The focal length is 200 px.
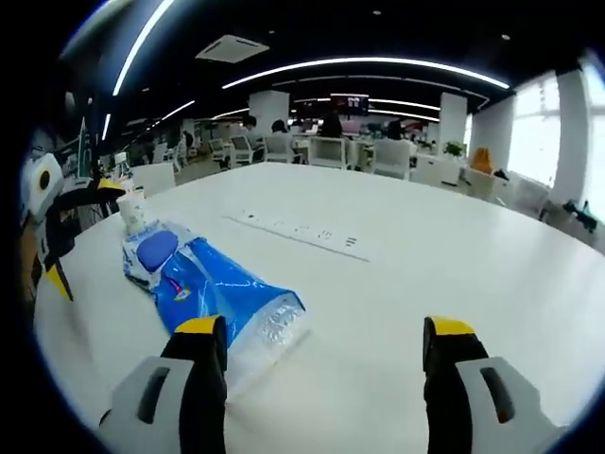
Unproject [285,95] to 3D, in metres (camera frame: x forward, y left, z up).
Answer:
(4.088, 0.851, 3.336)

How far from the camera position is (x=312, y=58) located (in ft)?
9.502

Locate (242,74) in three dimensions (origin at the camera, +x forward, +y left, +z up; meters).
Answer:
(3.310, 1.797, 3.589)

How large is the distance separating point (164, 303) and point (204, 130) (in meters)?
5.688

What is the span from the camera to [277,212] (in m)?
0.400

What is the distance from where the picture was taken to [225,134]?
4.451 m

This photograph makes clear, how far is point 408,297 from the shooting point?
20.1cm

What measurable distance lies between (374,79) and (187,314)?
5290mm

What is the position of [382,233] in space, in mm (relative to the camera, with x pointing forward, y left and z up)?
(335, -107, -6)

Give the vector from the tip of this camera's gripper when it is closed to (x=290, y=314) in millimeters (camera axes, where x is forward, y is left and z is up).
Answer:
(8, 33, -6)

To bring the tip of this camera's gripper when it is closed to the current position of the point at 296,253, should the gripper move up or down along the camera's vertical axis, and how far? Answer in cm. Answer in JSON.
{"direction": "up", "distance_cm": 2.3}

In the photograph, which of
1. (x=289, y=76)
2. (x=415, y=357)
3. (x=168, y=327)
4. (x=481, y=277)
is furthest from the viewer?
(x=289, y=76)

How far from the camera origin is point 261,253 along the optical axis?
0.271 meters

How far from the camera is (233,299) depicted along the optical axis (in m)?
0.119

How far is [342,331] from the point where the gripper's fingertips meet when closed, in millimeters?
54

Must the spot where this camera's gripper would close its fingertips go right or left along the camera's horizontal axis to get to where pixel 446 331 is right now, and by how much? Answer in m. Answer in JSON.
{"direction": "right", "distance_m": 0.050}

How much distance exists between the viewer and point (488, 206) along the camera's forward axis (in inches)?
21.83

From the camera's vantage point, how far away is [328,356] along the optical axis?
0.141 meters

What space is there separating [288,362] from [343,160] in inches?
87.08

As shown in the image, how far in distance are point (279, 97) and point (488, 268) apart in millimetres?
5242

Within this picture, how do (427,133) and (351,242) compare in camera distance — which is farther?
(427,133)

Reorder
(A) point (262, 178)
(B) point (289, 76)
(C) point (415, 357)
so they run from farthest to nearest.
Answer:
(B) point (289, 76), (A) point (262, 178), (C) point (415, 357)

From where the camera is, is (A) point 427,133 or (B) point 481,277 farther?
(A) point 427,133

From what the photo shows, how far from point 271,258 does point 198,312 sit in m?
0.154

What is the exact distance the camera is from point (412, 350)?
5.54 inches

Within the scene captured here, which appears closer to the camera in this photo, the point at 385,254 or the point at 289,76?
the point at 385,254

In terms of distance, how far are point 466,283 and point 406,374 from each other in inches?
6.53
